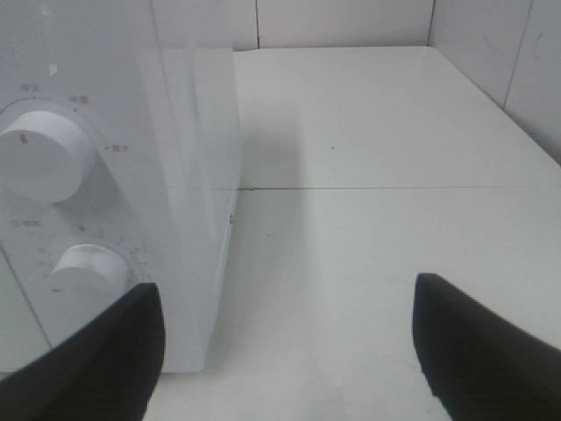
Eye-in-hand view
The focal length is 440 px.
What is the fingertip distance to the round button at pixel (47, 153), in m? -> 0.124 meters
